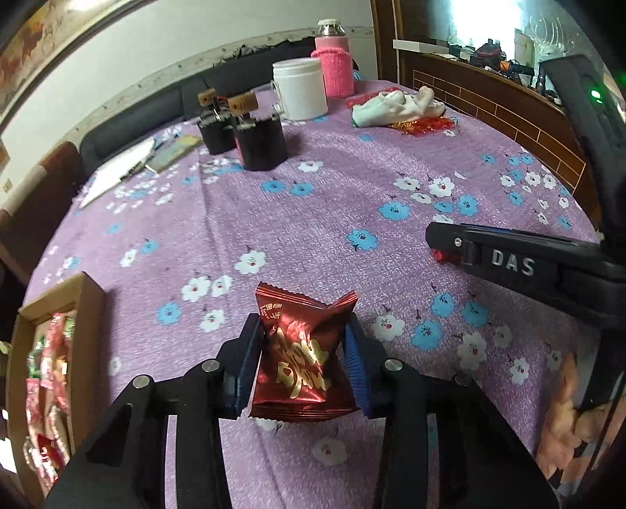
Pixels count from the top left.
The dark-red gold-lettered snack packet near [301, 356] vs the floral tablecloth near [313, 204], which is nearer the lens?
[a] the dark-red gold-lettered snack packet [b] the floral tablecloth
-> a
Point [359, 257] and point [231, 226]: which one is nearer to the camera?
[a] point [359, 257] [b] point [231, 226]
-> a
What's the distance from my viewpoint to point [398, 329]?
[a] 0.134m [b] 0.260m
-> a
